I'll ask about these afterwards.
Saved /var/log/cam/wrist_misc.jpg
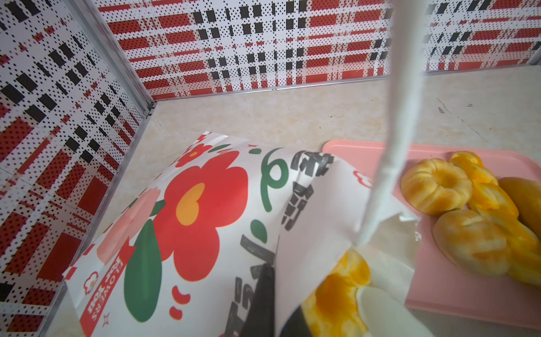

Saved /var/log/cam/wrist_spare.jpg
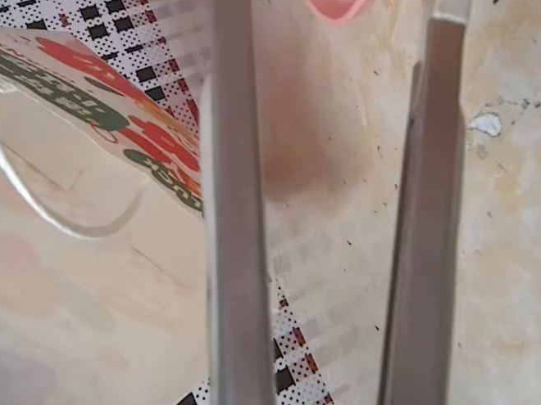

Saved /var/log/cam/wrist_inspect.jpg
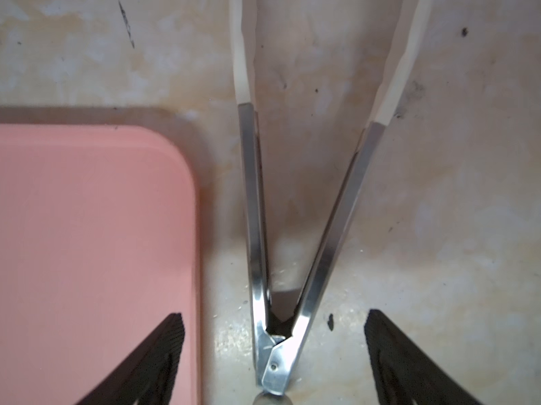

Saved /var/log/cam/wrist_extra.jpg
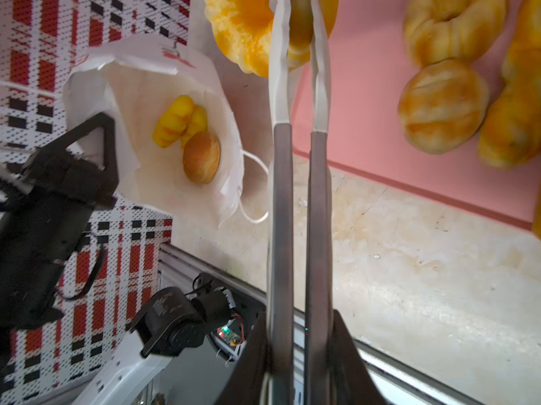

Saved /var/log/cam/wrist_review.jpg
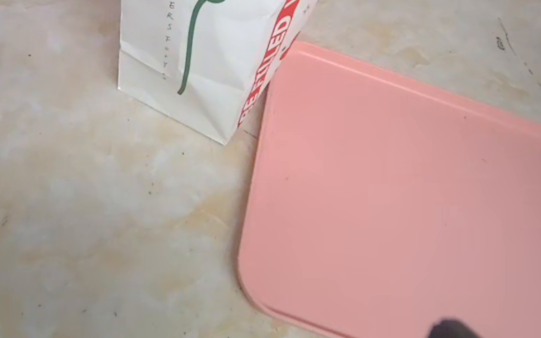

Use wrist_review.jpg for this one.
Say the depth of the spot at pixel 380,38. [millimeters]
553
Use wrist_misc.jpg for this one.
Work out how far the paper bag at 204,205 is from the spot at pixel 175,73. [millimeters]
546
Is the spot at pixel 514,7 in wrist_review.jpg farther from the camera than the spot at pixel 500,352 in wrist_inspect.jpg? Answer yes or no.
Yes
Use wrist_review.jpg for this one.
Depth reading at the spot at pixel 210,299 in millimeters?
348
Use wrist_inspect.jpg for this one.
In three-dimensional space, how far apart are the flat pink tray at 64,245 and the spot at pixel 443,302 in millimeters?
223
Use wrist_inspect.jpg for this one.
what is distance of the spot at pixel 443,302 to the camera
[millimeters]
129
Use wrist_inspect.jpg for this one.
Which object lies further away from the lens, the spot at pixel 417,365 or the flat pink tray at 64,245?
flat pink tray at 64,245
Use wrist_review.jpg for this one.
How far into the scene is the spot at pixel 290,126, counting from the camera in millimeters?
443
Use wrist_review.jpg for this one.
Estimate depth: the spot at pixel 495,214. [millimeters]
474
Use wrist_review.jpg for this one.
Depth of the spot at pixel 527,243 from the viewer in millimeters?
470
